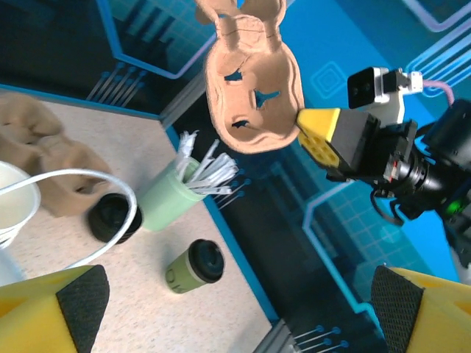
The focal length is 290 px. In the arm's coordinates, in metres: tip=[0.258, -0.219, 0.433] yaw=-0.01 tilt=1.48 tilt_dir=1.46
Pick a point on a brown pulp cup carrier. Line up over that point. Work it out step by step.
Brown pulp cup carrier: at (254, 90)
Where the gripper would land: below the picture
Gap right in the picture ≈ 0.024 m
Gap up in the picture ≈ 0.245 m
Picture right, in the arm's axes = (cos(yaw), sin(yaw)) = (cos(-0.01), sin(-0.01)) = (1.000, -0.010)
Picture up, in the arm's axes = (-sin(yaw), cos(yaw)) = (0.010, 1.000)
Move = gap right × picture right + gap up × picture up = 0.024 × (1.000, -0.010) + 0.245 × (0.010, 1.000) = (0.026, 0.245) m
Target = tip + move = (0.258, -0.219) + (0.026, 0.245) = (0.284, 0.026) m
Length of the move = √(0.026² + 0.245²) = 0.246 m
Already lined up (within 0.02 m)? 0.246 ≥ 0.02, so no
